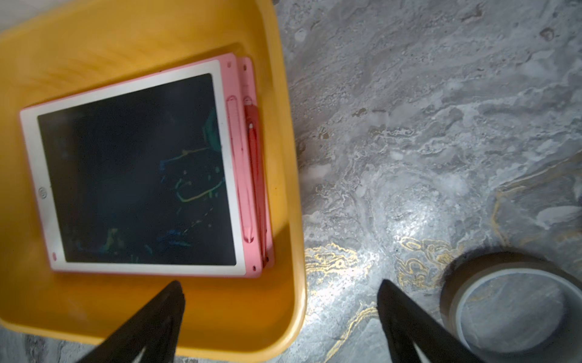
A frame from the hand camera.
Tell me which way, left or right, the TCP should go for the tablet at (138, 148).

Left

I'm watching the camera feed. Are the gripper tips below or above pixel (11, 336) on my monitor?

Above

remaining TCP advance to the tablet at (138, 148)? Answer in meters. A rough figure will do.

About 0.13 m

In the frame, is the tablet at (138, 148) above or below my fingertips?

Above

